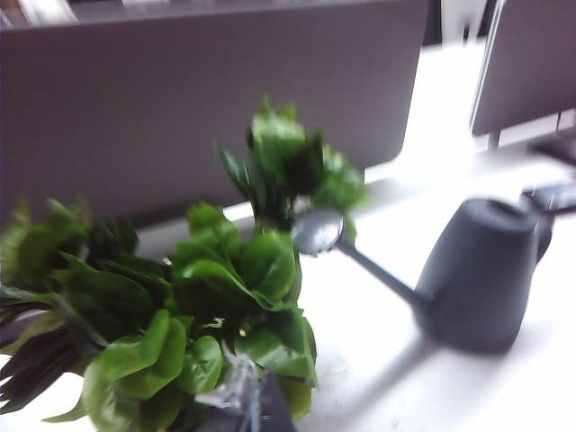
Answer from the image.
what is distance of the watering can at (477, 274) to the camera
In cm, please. 46.7 centimetres
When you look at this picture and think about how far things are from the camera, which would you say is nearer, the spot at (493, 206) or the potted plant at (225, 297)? the potted plant at (225, 297)
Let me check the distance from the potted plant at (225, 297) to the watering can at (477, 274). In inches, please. 12.5 inches
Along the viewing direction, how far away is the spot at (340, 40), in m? 0.649 metres
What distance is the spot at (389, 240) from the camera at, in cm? 69.7 centimetres
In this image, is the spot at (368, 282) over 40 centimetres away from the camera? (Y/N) Y
